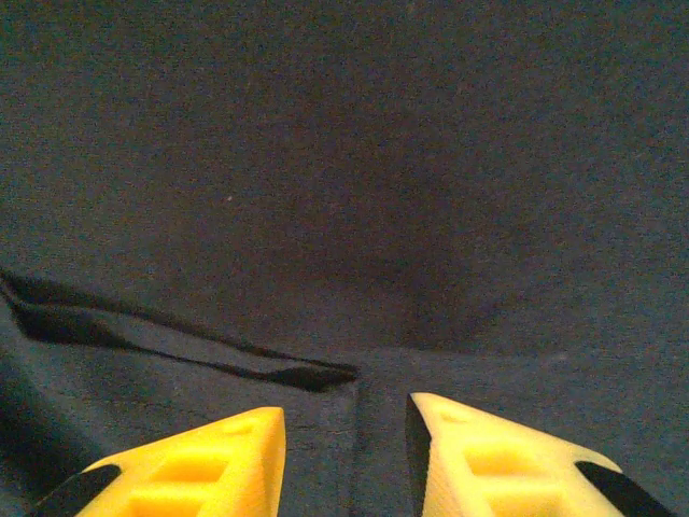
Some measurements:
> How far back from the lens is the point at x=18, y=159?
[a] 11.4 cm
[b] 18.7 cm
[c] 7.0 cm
[a] 11.4 cm
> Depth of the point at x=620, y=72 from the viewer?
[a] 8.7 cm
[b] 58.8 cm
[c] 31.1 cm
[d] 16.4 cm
[a] 8.7 cm
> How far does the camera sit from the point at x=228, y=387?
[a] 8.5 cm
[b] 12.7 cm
[b] 12.7 cm
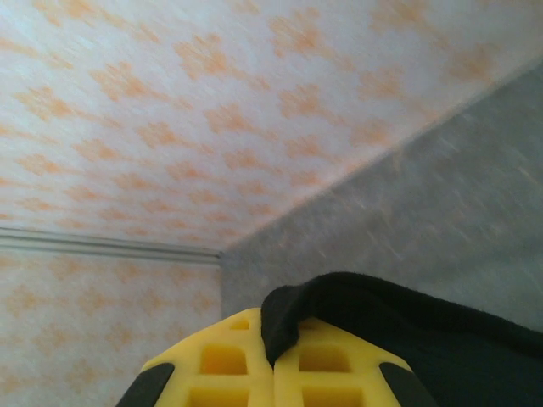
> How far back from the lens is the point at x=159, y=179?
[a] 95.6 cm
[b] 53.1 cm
[b] 53.1 cm
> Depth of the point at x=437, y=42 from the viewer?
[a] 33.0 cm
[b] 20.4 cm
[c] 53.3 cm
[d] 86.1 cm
[a] 33.0 cm
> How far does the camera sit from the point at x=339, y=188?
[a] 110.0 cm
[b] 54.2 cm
[b] 54.2 cm
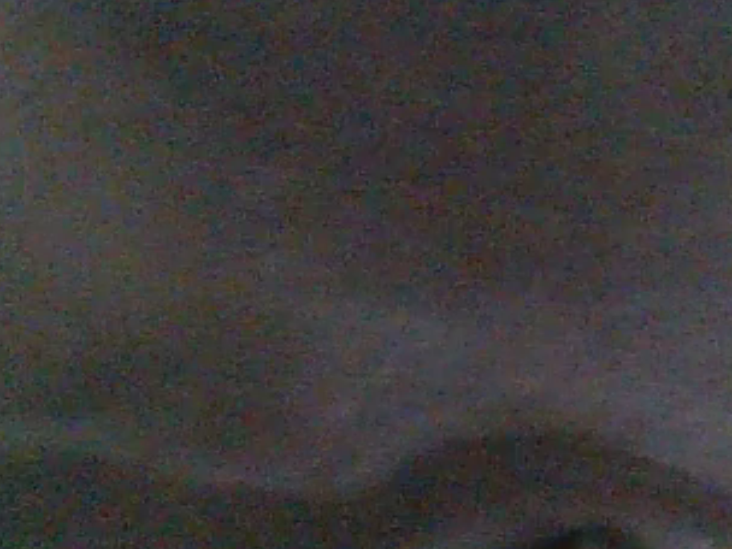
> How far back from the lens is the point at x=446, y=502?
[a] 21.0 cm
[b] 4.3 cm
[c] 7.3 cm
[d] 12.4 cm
[d] 12.4 cm
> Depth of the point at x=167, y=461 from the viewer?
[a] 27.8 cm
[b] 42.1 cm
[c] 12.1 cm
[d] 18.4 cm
[c] 12.1 cm
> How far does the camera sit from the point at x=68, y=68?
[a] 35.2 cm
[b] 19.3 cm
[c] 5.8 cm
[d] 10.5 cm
[d] 10.5 cm
